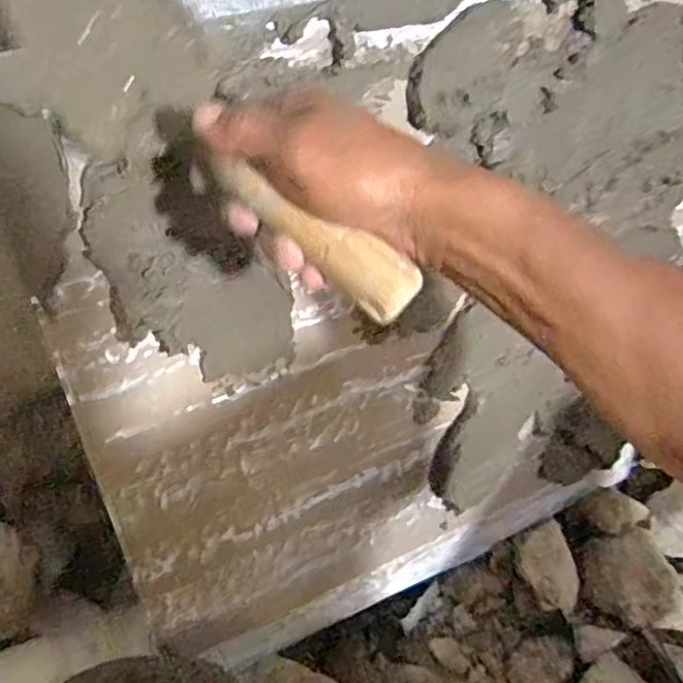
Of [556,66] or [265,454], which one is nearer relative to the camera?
[556,66]

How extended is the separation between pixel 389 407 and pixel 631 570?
388 millimetres

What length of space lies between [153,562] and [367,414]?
221 millimetres

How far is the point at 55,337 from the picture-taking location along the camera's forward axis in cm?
39.1

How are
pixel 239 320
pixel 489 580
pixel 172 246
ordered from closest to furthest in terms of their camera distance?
pixel 172 246, pixel 239 320, pixel 489 580

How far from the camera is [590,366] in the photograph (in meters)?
0.28

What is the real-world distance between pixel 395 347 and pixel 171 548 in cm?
25.2

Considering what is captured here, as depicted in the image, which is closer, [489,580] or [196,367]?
[196,367]

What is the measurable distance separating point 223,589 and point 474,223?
0.45 m

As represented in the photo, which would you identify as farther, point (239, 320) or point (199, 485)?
point (199, 485)

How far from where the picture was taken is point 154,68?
1.080ft

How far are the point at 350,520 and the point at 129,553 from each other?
21.6cm

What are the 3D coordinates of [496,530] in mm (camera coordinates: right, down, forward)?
(175, 218, 764)

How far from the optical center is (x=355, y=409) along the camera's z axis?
562mm

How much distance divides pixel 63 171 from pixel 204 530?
32.6 cm

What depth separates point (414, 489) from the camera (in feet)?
2.16

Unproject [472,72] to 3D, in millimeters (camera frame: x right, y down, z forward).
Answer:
(88, -185, 443)

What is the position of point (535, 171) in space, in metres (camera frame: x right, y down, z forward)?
(0.147, -0.132, 0.505)

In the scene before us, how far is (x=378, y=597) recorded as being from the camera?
71.1cm

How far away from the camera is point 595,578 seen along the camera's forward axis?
78.0 centimetres

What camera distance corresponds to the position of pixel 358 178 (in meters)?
0.27

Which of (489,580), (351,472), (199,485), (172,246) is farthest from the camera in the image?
(489,580)

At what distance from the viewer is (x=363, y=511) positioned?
0.63m
